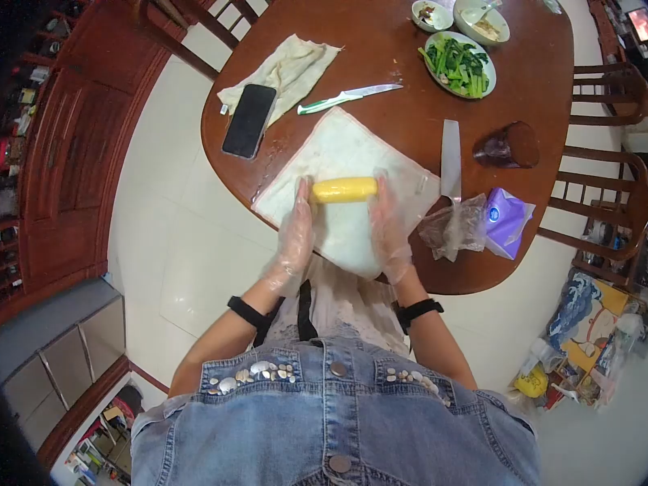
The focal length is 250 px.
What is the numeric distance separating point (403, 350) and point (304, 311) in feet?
0.630

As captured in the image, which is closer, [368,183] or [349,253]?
[368,183]

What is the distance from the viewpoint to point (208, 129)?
0.443 metres

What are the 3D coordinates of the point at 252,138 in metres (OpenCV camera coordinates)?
(-0.140, -0.197, 0.431)

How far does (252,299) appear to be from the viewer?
0.355 metres

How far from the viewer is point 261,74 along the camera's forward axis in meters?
0.395

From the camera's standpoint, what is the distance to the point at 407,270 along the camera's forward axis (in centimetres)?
39.9

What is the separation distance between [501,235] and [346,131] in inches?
14.26

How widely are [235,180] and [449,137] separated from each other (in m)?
0.440

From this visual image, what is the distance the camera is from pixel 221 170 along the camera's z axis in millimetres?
461

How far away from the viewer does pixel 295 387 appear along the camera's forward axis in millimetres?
186

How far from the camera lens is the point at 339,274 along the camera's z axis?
23.90 inches

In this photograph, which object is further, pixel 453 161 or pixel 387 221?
pixel 453 161

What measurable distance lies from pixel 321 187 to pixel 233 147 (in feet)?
0.643

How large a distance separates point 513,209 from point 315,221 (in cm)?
39.7

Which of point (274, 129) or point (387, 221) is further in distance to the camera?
point (274, 129)

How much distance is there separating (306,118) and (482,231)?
0.402m

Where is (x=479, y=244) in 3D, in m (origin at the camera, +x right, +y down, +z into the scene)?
(0.296, 0.004, 0.408)

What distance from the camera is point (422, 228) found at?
1.510 ft

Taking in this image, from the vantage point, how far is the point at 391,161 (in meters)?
0.438

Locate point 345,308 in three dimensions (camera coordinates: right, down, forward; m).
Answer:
(0.038, 0.123, 0.451)
